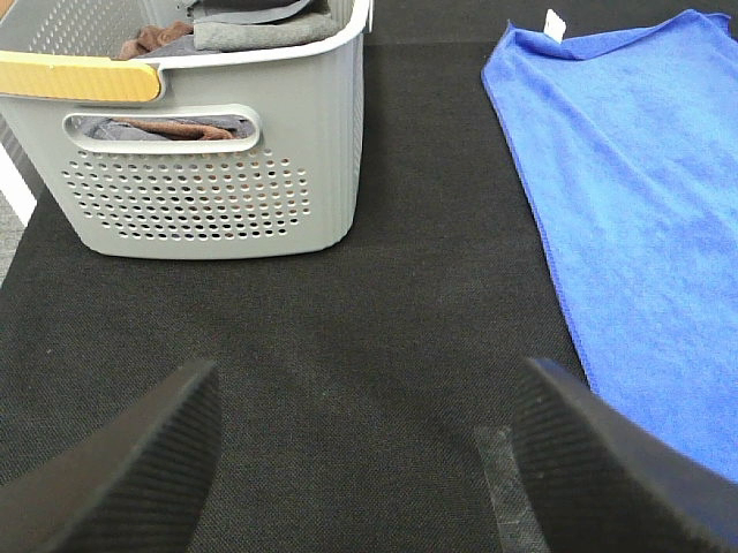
Q: Which side of the fingers is the grey basket at <197, 161> on, and how far over? In cm, please. Answer in a sentence.
A: I need to move sideways to line up with the grey basket at <197, 161>, and the move is 11.3 centimetres left.
Q: For this image, determine the depth of the grey basket at <197, 161>. In cm, please. Answer in a sentence.
A: The range from the camera to the grey basket at <197, 161> is 39.7 centimetres.
